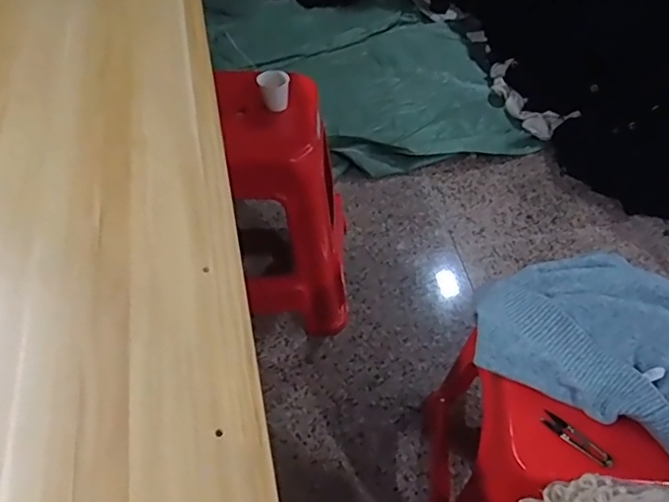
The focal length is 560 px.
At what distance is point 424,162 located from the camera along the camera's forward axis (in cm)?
175.4

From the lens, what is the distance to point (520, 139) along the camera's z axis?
1827mm

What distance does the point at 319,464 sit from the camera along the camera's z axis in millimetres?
1176

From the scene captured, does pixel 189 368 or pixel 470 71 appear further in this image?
pixel 470 71

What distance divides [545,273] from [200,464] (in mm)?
557

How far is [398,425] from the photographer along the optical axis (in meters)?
1.225

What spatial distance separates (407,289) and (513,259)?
331 millimetres

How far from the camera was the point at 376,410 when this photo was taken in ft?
4.108

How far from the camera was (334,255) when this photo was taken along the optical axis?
4.269ft

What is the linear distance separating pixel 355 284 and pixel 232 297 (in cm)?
90.2

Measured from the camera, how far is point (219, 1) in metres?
2.356

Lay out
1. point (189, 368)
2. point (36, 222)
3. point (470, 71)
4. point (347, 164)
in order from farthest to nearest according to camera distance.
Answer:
1. point (470, 71)
2. point (347, 164)
3. point (36, 222)
4. point (189, 368)

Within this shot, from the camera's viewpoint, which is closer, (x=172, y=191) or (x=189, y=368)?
(x=189, y=368)

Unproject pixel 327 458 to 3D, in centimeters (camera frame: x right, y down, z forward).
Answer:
(-1.1, 43.2, 118.2)

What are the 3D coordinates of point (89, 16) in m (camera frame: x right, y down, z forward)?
(-0.384, -0.374, 0.942)

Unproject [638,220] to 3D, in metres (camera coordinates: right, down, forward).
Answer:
(0.936, -0.094, 1.603)

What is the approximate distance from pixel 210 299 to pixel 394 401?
2.596 ft

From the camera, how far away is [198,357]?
0.539 metres

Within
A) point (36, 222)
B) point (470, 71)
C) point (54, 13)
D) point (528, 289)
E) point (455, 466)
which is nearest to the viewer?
point (36, 222)

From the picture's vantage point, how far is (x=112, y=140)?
0.747 metres

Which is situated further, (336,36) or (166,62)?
(336,36)

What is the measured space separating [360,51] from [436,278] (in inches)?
37.62

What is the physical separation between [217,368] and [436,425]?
28.01 inches
